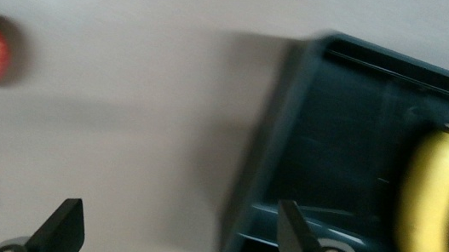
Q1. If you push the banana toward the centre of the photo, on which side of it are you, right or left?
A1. right

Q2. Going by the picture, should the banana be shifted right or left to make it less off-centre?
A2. left

